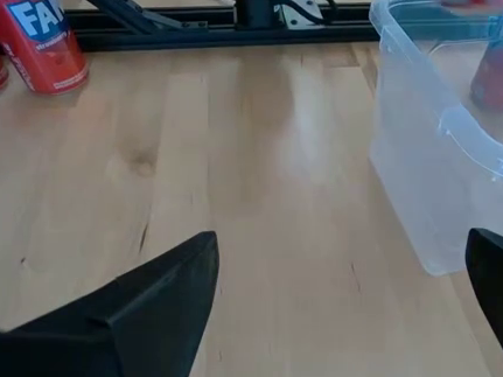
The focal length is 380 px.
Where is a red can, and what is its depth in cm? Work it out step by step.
Location: (15, 1)
Opposite edges: (1, 43), (63, 13)
Size in the image = √((63 - 1)² + (43 - 13)²) = 69 px
Actual size ≈ 6.6 cm
Distance = focal length × actual size / size in the image = 380 × 6.6 / 69 = 36.3 cm
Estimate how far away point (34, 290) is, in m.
0.277
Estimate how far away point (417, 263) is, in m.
0.308
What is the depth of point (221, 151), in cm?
37.7
